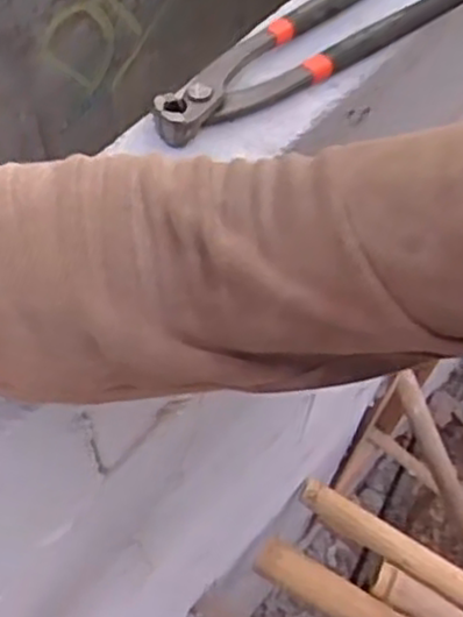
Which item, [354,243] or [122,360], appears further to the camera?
[122,360]

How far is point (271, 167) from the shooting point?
328 millimetres

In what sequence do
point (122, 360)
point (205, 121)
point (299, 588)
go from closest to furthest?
1. point (122, 360)
2. point (205, 121)
3. point (299, 588)

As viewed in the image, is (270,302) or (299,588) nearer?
(270,302)

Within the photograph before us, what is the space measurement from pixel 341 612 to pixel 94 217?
125.6 centimetres

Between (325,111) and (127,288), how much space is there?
0.617 feet

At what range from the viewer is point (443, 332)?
31.2 centimetres

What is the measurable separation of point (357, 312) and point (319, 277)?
18mm

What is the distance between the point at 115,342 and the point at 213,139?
153 mm

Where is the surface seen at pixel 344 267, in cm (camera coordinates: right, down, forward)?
(4.0, -1.5, 30.0)

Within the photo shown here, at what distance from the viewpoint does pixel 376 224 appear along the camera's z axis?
296 millimetres

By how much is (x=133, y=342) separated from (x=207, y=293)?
0.035 meters

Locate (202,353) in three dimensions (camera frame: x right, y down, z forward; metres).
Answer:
(-0.012, 0.017, 0.336)

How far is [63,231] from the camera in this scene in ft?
1.002

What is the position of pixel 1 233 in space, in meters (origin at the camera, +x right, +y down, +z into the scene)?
(-0.086, -0.028, 0.302)

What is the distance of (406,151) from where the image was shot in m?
0.307

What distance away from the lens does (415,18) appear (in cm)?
46.3

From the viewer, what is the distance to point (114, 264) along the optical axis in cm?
31.3

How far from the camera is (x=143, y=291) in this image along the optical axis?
319 mm

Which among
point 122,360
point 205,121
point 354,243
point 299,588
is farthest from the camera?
point 299,588

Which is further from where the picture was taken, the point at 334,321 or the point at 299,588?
the point at 299,588

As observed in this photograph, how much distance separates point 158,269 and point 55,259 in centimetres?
4.0

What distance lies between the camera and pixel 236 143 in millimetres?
434
